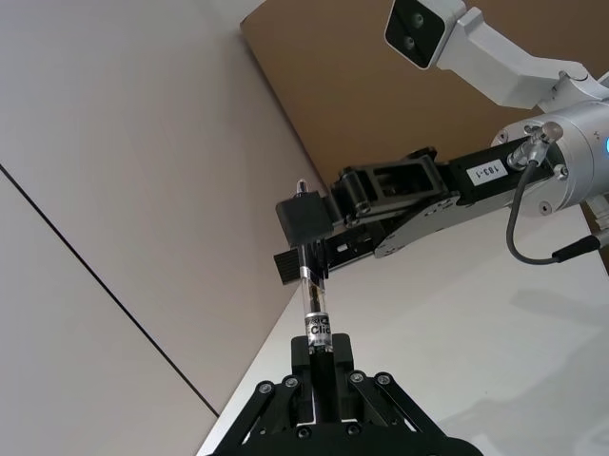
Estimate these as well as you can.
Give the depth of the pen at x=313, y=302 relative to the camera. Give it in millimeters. 165 millimeters.
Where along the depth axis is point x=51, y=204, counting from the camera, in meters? 0.445 meters.
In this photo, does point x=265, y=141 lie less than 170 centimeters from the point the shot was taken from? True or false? True.
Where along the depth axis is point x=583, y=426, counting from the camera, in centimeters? 32.2 centimeters.
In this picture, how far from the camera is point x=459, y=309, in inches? 20.1 inches.
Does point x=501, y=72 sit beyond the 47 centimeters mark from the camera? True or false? False.
